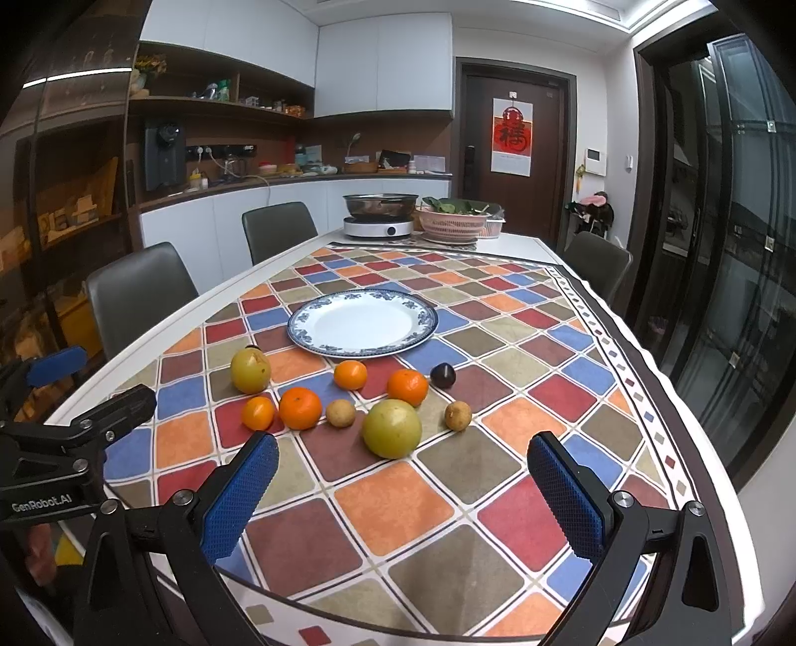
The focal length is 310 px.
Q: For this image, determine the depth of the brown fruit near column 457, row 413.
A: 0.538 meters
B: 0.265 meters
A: B
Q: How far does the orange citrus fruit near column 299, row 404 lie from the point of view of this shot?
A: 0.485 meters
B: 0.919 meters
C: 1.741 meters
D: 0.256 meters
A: D
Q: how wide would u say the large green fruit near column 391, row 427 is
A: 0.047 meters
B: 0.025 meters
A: A
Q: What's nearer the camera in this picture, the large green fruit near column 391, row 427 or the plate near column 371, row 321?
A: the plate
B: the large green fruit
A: B
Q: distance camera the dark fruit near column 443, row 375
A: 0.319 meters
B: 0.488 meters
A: A
